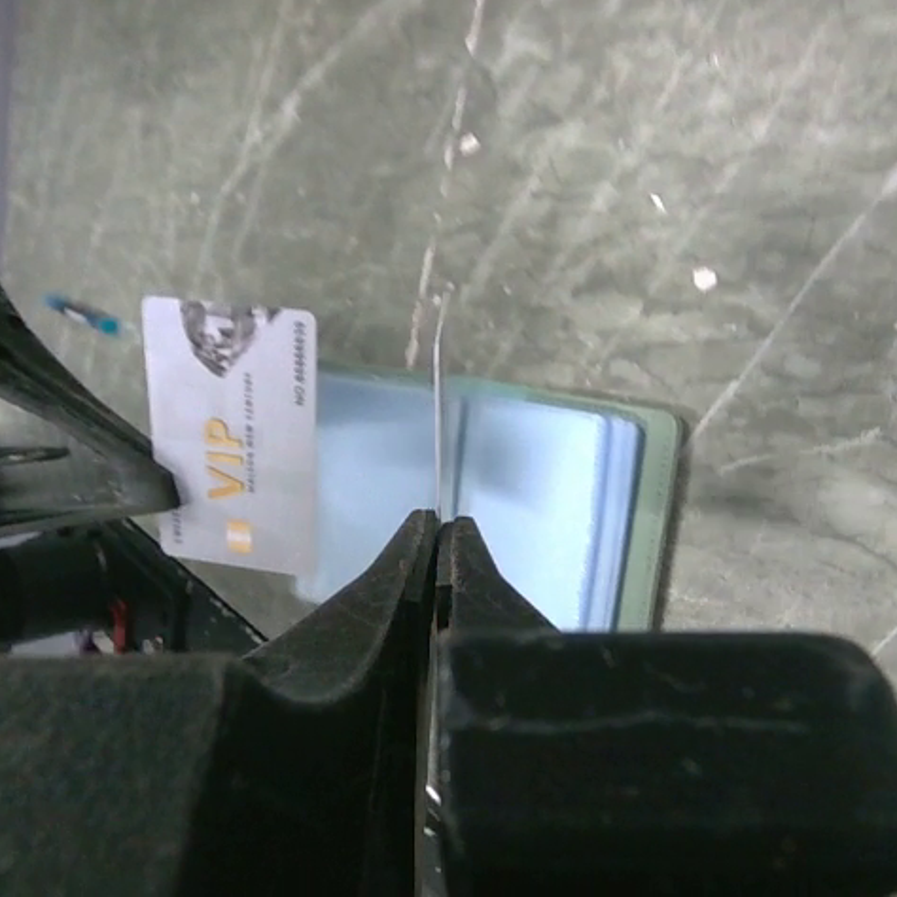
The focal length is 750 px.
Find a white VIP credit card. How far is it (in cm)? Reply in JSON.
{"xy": [228, 366], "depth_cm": 21.8}
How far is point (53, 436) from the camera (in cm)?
22.8
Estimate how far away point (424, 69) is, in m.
0.297
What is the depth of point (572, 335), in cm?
25.7
